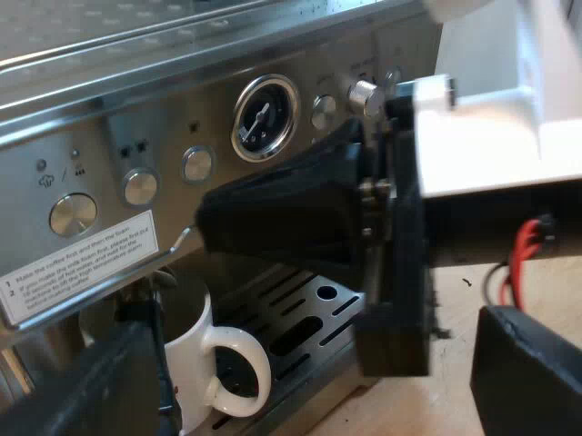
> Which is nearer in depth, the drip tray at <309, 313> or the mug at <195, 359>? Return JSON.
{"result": "mug"}
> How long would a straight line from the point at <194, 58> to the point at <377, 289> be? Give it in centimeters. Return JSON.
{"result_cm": 12.8}
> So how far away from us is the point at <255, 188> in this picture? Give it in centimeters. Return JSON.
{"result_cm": 21.4}
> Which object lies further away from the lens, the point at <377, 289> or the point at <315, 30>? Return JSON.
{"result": "point at <315, 30>"}
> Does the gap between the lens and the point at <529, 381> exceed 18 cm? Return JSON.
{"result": false}
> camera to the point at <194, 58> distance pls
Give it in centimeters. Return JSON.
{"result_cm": 22.7}
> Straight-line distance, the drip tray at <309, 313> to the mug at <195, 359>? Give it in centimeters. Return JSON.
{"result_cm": 14.9}
